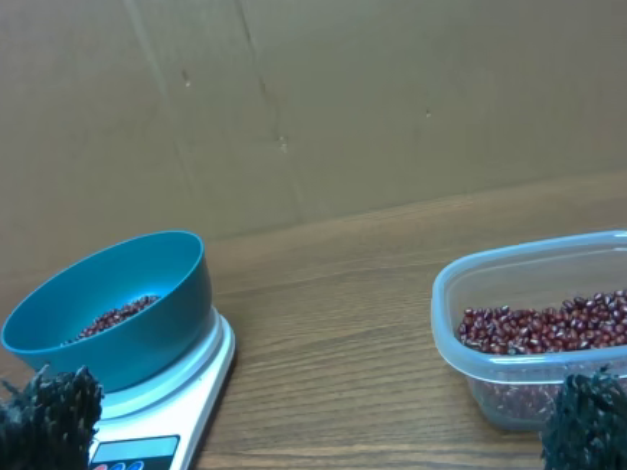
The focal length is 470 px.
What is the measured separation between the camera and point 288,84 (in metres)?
0.59

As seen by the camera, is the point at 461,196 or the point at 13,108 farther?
the point at 13,108

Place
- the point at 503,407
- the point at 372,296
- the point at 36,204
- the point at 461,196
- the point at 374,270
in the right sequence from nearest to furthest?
the point at 503,407
the point at 372,296
the point at 374,270
the point at 461,196
the point at 36,204

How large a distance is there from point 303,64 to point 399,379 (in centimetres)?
39.7

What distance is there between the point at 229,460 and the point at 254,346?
12.1 centimetres

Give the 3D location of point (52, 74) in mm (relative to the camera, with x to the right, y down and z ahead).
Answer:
(-354, -219, 640)

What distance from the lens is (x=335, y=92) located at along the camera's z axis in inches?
22.85

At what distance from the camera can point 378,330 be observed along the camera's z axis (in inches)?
16.09

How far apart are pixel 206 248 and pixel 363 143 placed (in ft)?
0.89

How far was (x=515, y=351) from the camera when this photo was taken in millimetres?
307

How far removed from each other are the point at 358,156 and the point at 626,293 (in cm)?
36.4

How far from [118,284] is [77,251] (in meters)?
0.35

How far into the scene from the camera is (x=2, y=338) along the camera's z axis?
358 mm

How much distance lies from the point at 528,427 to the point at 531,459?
0.02 metres

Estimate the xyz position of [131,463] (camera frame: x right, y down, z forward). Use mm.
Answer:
(-124, 156, 326)

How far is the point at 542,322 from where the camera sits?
0.33 meters

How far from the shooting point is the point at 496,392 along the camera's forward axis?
10.19 inches

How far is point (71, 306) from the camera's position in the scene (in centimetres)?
44.7

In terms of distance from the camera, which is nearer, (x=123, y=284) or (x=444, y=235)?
(x=123, y=284)

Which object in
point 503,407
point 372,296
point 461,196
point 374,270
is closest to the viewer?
point 503,407

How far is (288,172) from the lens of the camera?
2.094 feet

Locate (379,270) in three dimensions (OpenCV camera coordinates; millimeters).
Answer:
(71, 37, 496)

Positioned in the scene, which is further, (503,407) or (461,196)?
(461,196)
